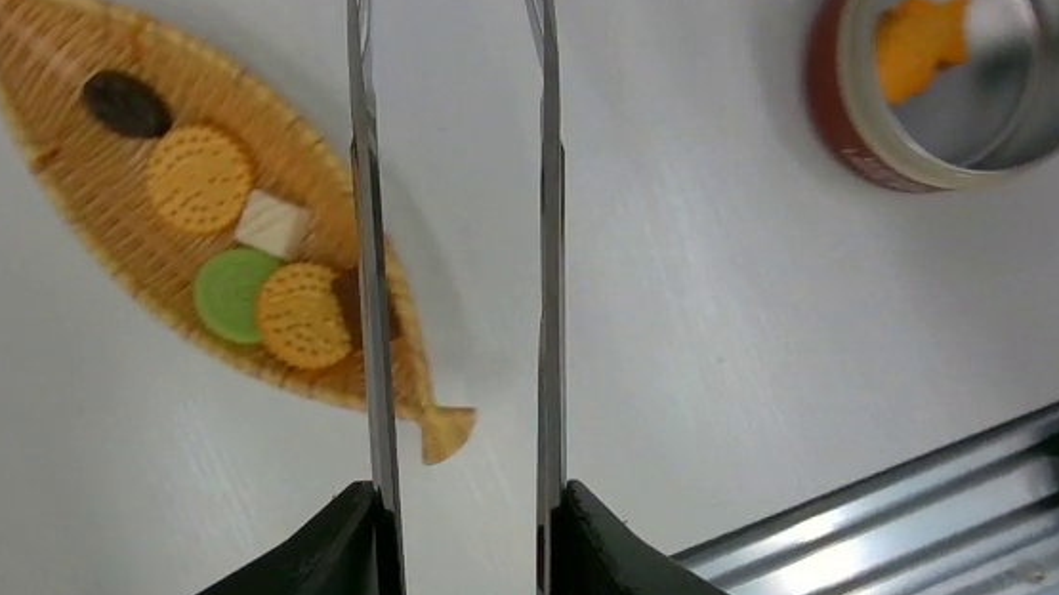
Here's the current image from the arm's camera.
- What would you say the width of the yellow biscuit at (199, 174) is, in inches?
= 1.8
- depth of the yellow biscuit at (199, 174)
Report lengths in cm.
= 33.0
